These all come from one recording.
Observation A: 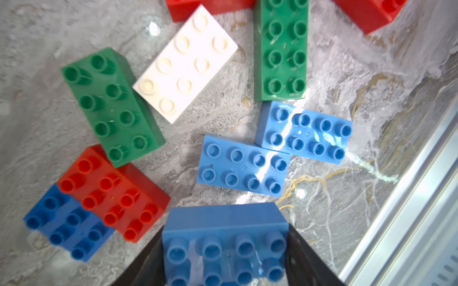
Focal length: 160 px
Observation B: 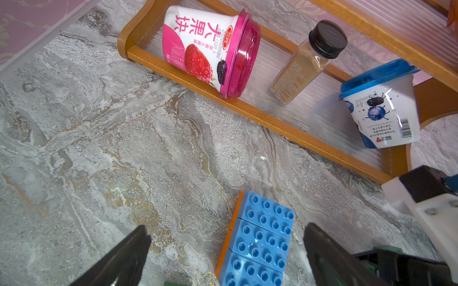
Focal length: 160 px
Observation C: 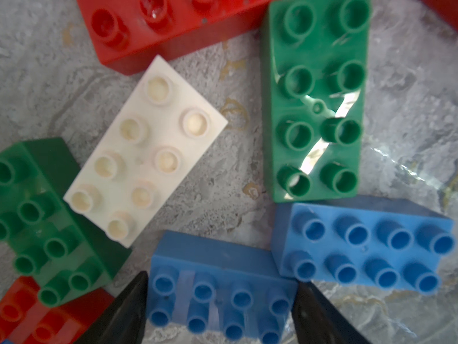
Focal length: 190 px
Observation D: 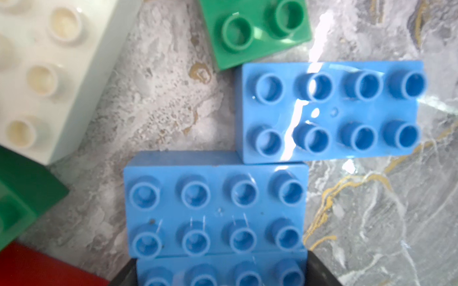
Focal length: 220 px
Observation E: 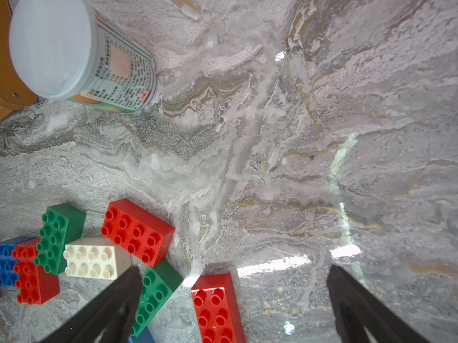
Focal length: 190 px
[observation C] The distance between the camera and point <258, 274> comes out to 0.083 m.
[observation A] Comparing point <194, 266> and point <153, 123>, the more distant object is point <153, 123>.
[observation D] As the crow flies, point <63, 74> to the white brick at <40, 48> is 0.009 m.
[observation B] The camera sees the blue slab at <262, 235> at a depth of 0.179 m.
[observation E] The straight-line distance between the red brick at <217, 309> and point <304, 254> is 0.085 m.
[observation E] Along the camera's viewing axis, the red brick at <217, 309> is 0.163 m out.
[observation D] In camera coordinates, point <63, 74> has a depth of 0.062 m.
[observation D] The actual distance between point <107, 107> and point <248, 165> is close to 0.058 m.
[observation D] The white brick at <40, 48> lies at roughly 0.061 m from the camera.
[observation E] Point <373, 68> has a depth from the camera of 0.136 m.
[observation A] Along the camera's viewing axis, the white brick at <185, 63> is 0.100 m out.
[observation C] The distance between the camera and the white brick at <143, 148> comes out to 0.068 m.
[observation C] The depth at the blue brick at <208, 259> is 0.084 m.
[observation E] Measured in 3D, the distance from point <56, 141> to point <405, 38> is 0.340 m.
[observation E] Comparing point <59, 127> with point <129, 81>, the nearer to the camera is point <129, 81>.
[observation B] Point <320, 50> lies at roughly 0.187 m from the camera.
